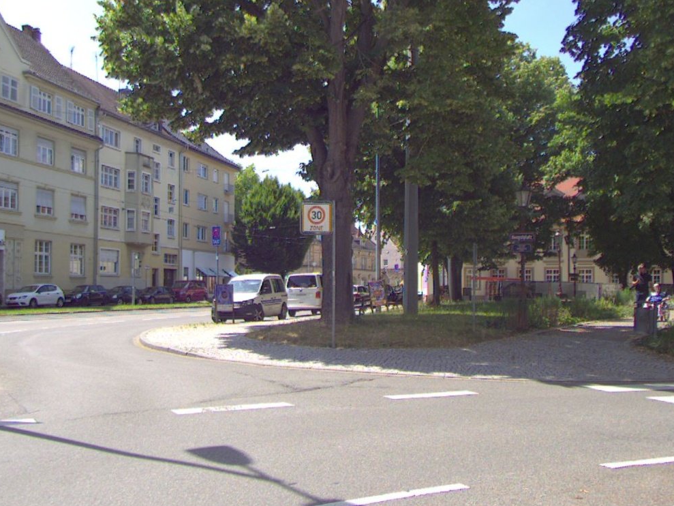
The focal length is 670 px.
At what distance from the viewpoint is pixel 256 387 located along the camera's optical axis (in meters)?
8.91

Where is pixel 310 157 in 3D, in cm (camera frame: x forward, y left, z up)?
(1668, 69, 227)

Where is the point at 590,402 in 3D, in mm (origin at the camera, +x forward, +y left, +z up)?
(9018, -3195, -1835)

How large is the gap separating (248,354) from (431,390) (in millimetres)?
4574

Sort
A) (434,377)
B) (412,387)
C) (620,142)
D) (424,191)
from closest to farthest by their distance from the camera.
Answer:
(412,387) < (434,377) < (620,142) < (424,191)

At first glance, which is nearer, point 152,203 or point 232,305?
point 232,305

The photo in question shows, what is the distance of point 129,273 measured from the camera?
179ft

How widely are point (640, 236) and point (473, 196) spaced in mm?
23559

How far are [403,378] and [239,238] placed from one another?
56253 mm

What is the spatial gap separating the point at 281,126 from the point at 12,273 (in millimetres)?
31203

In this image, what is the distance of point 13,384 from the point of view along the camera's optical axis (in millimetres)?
7954

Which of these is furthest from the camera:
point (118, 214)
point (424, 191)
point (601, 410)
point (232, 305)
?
point (118, 214)

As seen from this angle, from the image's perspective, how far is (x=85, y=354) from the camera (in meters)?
11.6

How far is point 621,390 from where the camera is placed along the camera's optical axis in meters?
10.1

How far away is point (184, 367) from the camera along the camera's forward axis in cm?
1078

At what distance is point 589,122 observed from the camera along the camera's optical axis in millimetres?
19013

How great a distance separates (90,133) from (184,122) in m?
30.5

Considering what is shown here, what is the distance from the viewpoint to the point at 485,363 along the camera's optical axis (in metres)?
12.3

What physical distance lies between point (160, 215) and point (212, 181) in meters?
11.6

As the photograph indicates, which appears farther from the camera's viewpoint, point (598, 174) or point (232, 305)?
point (232, 305)

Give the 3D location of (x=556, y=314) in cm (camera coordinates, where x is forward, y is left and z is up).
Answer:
(2179, -670, -186)

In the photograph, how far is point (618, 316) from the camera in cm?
2198

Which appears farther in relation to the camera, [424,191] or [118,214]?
[118,214]
